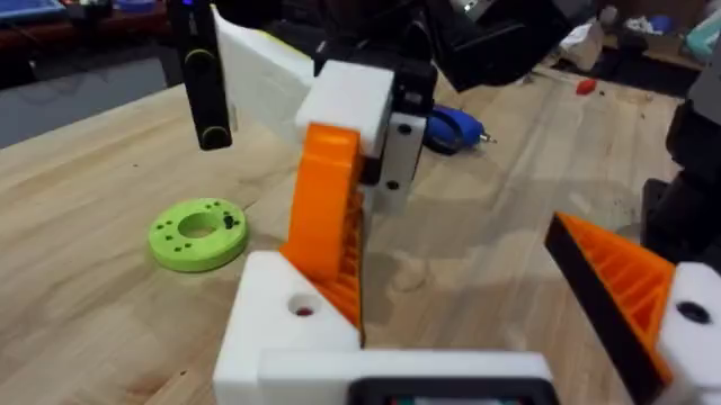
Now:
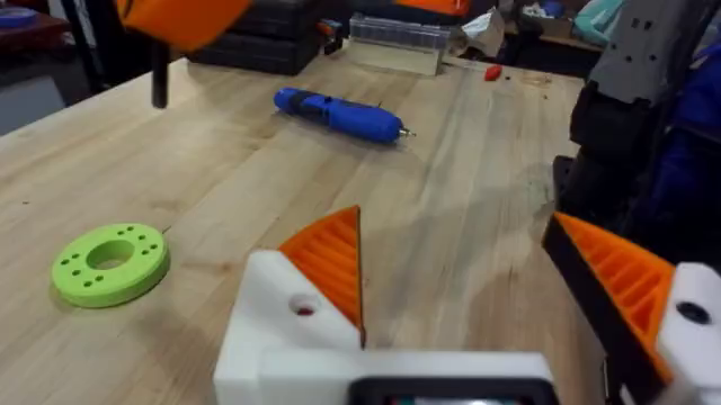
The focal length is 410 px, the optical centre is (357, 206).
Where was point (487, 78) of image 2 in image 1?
[579, 91]
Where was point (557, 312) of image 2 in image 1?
hidden
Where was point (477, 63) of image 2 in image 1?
[569, 75]
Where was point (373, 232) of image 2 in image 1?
[443, 232]
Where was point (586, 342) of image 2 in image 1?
hidden
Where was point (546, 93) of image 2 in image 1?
[644, 112]
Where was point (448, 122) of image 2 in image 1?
[532, 131]
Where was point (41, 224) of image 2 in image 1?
[145, 186]
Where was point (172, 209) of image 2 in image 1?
[257, 187]
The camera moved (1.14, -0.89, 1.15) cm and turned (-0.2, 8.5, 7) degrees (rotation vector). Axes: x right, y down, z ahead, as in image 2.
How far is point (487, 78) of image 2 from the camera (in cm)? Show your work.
Match in image 1: (579, 91)
Lens distortion: small
Corrected for the turn = (579, 91) rotated by (0.2, -8.5, -7) degrees = (492, 76)
Shift in x = 492 − 487 = 5 px, too small to triangulate
Estimated depth ≈ 82.7 cm
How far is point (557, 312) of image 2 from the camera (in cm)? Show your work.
Match in image 1: hidden, so can't triangulate
Estimated depth ≈ 36.5 cm
